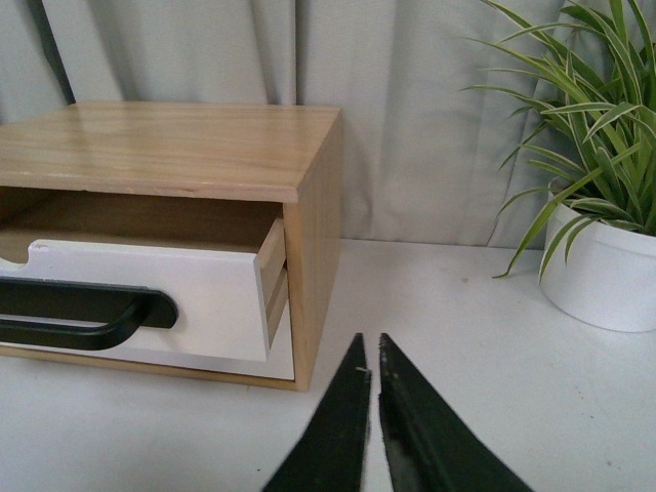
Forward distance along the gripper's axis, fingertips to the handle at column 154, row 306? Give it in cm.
~12.0 centimeters

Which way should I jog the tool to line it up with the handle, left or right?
left

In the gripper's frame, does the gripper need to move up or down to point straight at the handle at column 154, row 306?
down

